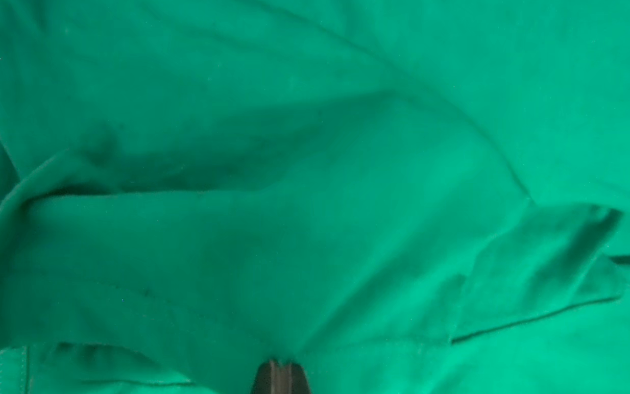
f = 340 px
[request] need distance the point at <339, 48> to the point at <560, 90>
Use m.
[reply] 0.075 m
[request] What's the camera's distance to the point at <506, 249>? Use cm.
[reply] 12.8 cm
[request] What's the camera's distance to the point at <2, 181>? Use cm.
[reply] 10.6 cm
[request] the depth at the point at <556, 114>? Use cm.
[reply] 12.4 cm
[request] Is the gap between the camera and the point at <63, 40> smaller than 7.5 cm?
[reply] No
